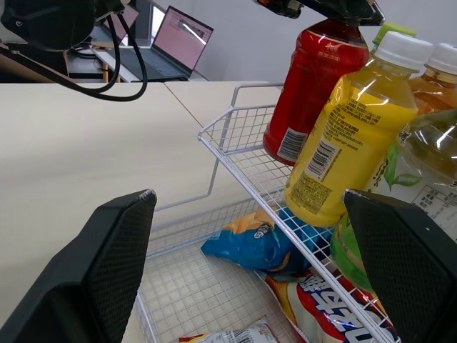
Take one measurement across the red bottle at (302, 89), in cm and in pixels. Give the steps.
Physical size ~ 13.2 cm
Edges: (263, 146), (349, 24)
Size in the image = sqrt((349 - 263)**2 + (146 - 24)**2) = 149 px
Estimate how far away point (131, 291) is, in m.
0.08
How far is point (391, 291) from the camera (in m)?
0.07
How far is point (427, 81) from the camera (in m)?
0.22
